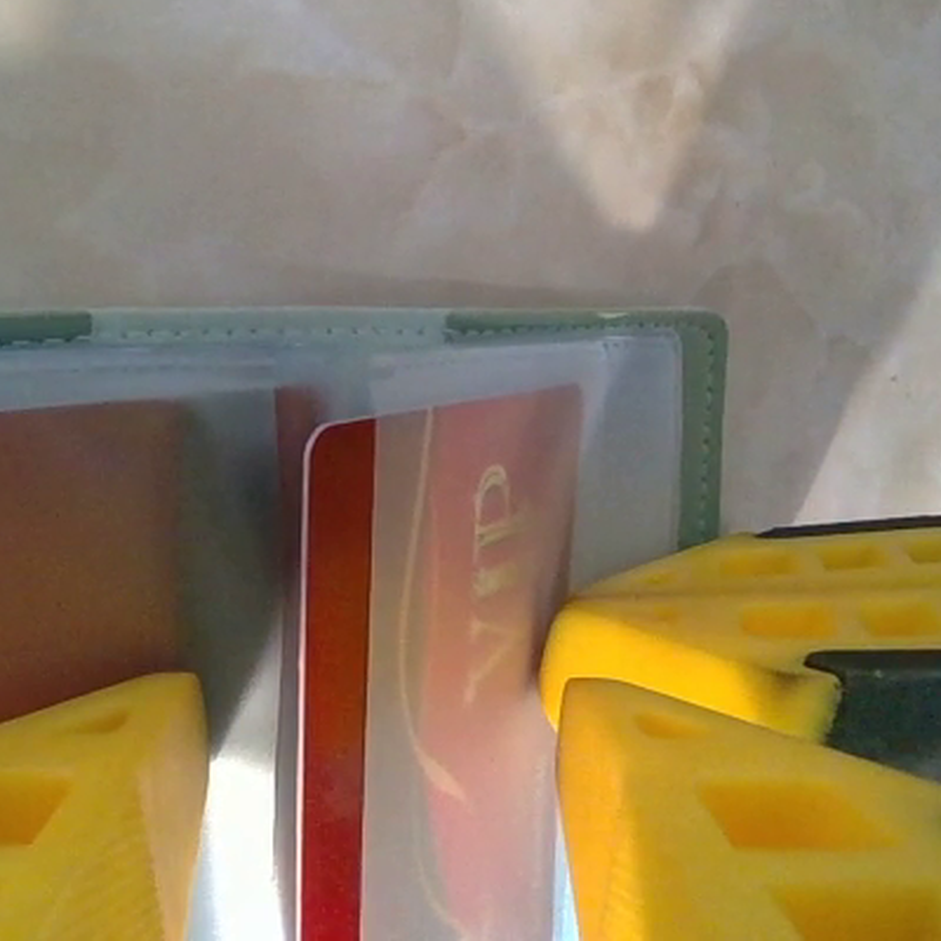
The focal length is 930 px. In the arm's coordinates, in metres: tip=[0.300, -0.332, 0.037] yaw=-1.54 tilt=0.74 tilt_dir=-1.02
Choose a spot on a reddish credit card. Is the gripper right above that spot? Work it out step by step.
Reddish credit card: pixel (441, 511)
Going straight down, the gripper lands at: (344, 698)
Error right in the picture ≈ 0.016 m
Error up in the picture ≈ 0.018 m
Picture right, in the arm's axes = (cos(yaw), sin(yaw)) = (cos(-1.54), sin(-1.54)) = (0.031, -1.000)
Picture up, in the arm's axes = (-sin(yaw), cos(yaw)) = (1.000, 0.031)
Move = error right × picture right + error up × picture up = 0.016 × (0.031, -1.000) + 0.018 × (1.000, 0.031) = (0.018, -0.015) m
Goal = tip + move = (0.300, -0.332) + (0.018, -0.015) = (0.318, -0.347) m
Length of the move = √(0.018² + (-0.015)²) = 0.023 m
Lined up (within 0.02 m)? 0.023 ≥ 0.02, so no
